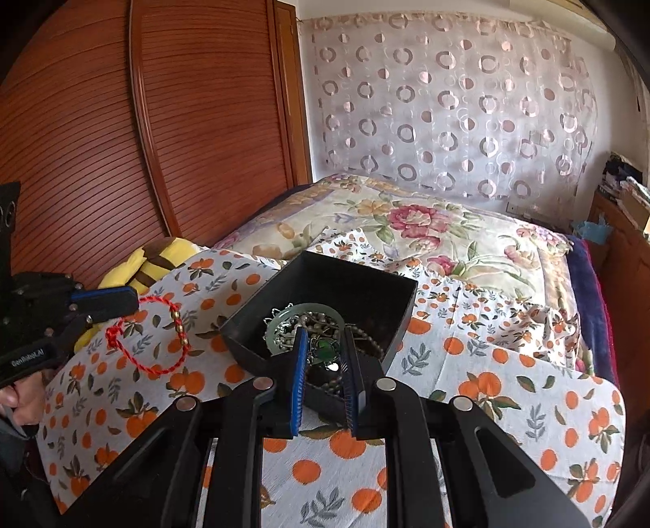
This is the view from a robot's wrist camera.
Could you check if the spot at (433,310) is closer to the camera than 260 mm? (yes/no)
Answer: No.
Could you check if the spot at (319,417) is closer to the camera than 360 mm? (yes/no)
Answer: Yes.
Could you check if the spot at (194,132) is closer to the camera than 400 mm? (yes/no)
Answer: No.
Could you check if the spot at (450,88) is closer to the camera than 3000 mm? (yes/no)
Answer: Yes.
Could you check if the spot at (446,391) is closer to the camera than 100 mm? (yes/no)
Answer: No.
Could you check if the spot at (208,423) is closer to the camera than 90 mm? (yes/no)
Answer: Yes.
